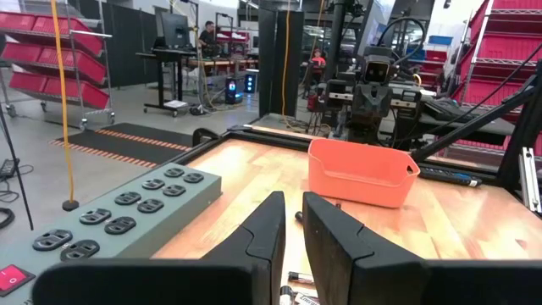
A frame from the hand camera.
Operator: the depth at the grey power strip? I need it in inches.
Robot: 13.5 inches.
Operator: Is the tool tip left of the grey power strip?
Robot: Nope.
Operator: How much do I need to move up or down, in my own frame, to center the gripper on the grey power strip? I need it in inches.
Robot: Down by 5.6 inches.
